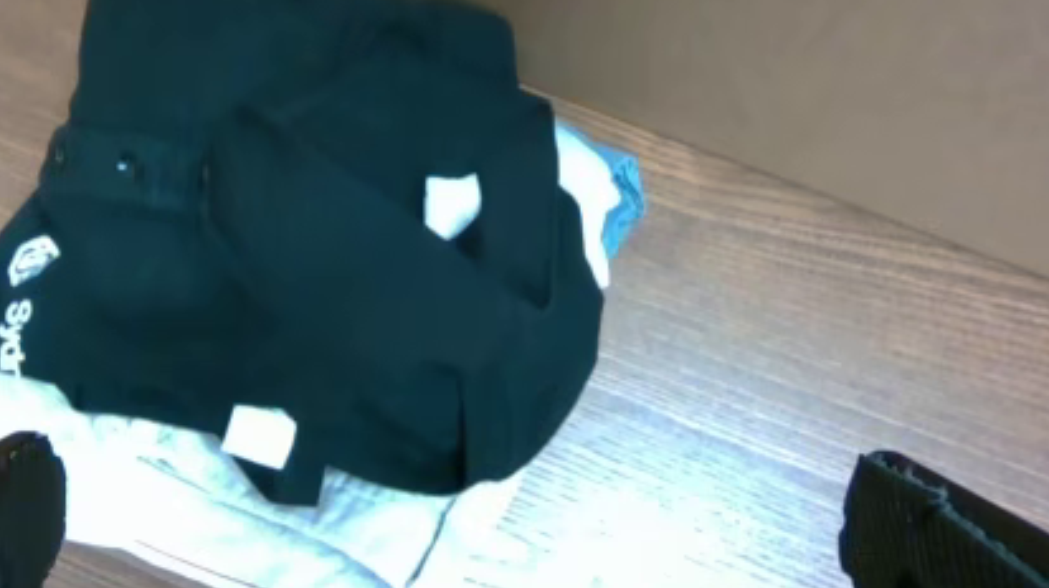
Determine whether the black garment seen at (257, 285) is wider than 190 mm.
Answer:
Yes
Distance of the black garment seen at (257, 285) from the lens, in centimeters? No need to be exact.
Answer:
About 32 cm
